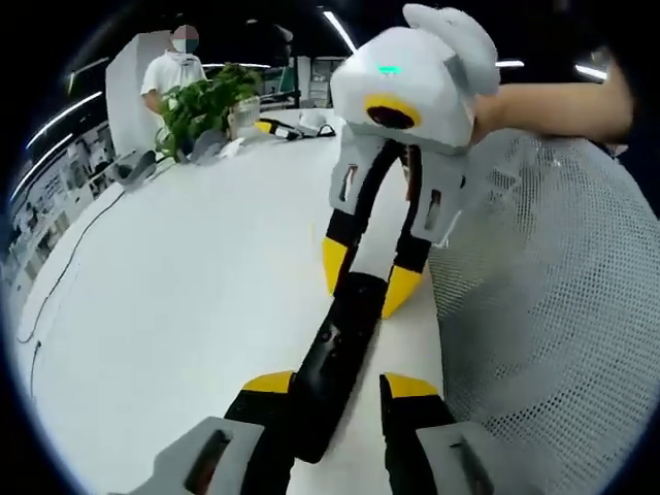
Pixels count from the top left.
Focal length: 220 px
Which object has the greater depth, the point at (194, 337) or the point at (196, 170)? the point at (196, 170)
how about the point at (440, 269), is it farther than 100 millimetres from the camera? yes
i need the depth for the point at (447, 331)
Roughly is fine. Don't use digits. one hundred sixty-three millimetres
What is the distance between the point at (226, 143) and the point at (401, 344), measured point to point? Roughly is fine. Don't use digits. six hundred four millimetres
